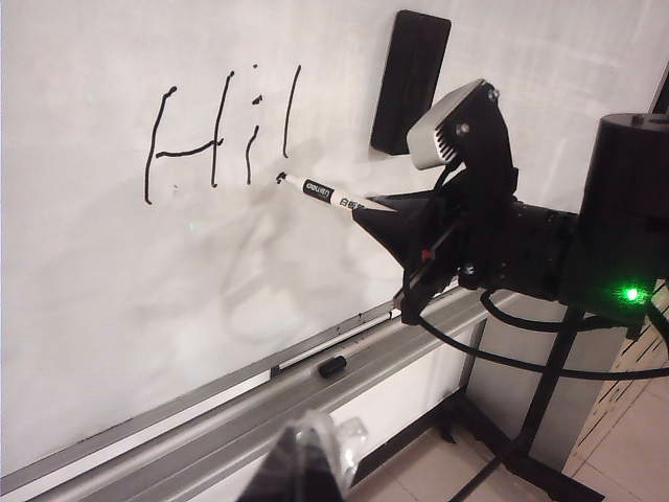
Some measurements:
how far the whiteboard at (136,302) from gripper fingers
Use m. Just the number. 0.309
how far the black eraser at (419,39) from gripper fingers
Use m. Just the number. 0.402
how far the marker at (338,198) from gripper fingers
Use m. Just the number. 0.291
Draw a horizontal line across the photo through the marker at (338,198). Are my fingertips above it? no
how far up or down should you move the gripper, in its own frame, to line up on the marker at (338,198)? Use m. 0.065 down
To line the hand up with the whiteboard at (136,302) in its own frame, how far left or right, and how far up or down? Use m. 0.152 to the left, then 0.132 down
